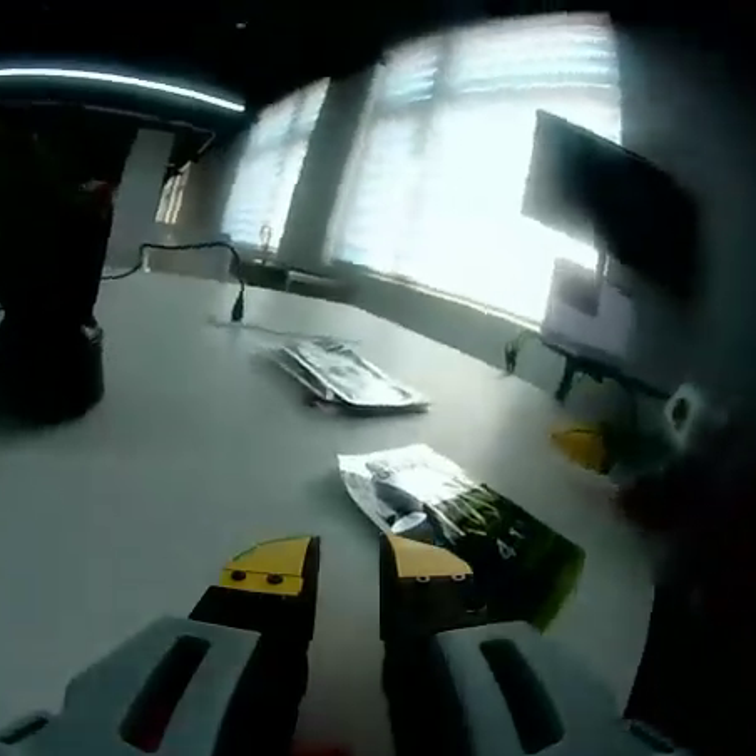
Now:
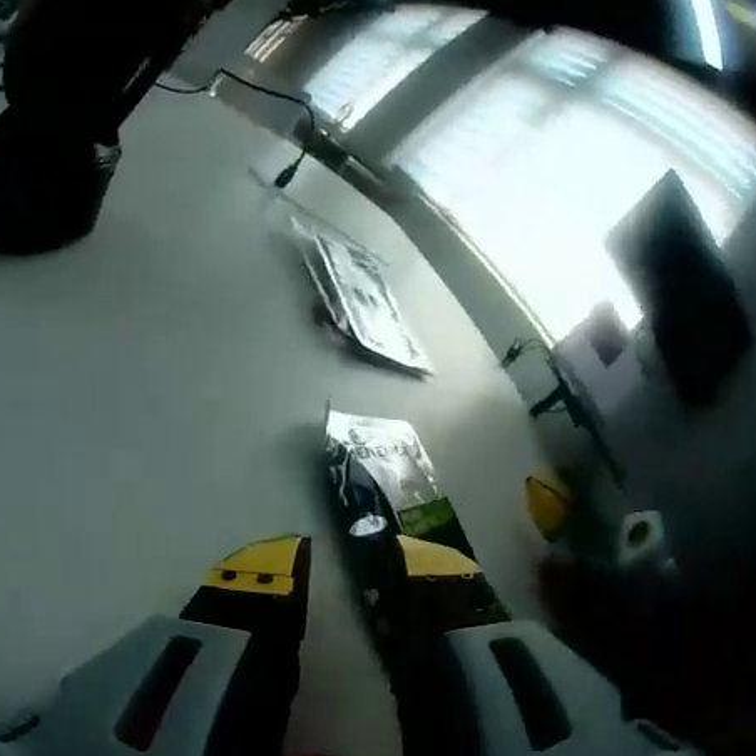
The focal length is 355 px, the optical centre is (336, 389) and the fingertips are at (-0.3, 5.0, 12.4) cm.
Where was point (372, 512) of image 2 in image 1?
[408, 512]
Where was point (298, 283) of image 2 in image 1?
[284, 385]
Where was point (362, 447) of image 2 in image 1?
[381, 472]
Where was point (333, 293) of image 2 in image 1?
[312, 377]
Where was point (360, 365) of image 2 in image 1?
[363, 422]
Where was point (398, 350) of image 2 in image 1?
[390, 397]
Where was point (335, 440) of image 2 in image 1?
[352, 474]
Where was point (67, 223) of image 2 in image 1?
[82, 391]
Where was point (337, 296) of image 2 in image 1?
[316, 378]
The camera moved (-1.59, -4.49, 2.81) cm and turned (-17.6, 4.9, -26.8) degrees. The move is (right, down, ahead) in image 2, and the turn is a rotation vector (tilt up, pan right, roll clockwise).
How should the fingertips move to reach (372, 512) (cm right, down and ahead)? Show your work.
Match in image 1: (408, 512)
Lens distortion: small
With the camera's turn undone = (408, 512) rotated by (17.6, -4.9, 26.8) degrees = (340, 412)
Shift in y = 412 - 512 = -100 px
Pixels from centre = 412 - 389 = 23 px
Depth = (focal length * move down - pixels from centre * move ahead) / shift = (355 * (-4.49) - 23 * 2.81) / (-100) = (-1593.95 - 64.63) / (-100) = -1658.58 / (-100) = 16.6 cm
Right of the camera ~ 1.7 cm
Down from the camera ~ 6.0 cm
Offset = (right, down, depth) - fingertips = (1.7, 6.0, 16.6) - (-0.3, 5.0, 12.4) = (2.0, 1.0, 4.2) cm
Between the fingers? no
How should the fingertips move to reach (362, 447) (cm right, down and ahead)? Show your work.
Match in image 1: (381, 472)
Lens distortion: small
With the camera's turn undone = (381, 472) rotated by (17.6, -4.9, 26.8) degrees = (334, 369)
Shift in y = 369 - 447 = -78 px
Pixels from centre = 369 - 389 = -20 px
Depth = (focal length * move down - pixels from centre * move ahead) / shift = (355 * (-4.49) - (-20) * 2.81) / (-78) = (-1593.95 - (-56.2)) / (-78) = -1537.75 / (-78) = 19.7 cm
Right of the camera = (x - centre x) * depth / focal length = (362 - 336) * 19.7 / 355 = 1.4 cm
Down from the camera = (y - centre y) * depth / focal length = (447 - 389) * 19.7 / 355 = 3.2 cm
Offset = (right, down, depth) - fingertips = (1.4, 3.2, 19.7) - (-0.3, 5.0, 12.4) = (1.7, -1.8, 7.3) cm
Between the fingers? no
